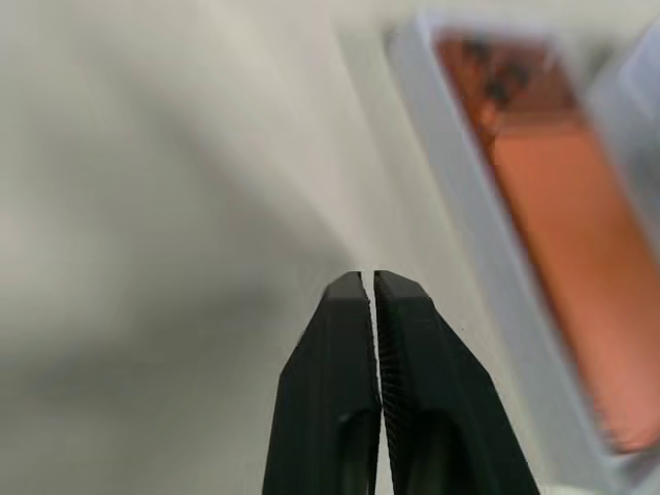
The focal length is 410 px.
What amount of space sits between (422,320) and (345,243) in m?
0.056

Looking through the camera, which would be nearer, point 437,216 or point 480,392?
point 480,392

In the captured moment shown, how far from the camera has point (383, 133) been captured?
145 millimetres

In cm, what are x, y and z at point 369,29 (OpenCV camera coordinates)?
(1.5, -8.5, 15.6)

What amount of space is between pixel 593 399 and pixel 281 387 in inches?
4.22

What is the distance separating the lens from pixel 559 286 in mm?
131

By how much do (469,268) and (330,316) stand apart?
0.276 ft

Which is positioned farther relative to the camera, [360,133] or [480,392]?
[360,133]

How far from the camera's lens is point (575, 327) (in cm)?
12.8

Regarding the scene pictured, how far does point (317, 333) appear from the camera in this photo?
72 millimetres

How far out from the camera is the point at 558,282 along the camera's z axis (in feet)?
0.432

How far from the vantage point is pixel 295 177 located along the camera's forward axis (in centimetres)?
12.5

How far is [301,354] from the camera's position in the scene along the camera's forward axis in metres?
0.069

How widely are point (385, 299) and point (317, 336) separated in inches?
0.66

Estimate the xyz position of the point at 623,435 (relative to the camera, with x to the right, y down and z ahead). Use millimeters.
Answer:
(89, 57, 122)

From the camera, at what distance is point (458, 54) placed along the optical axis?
0.147 m

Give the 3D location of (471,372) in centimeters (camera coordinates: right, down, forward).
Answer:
(2.2, 2.0, 6.4)

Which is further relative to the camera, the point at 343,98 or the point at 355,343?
the point at 343,98

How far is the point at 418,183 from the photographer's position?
0.474 feet

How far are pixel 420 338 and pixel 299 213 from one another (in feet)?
0.210

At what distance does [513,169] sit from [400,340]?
9.8 cm
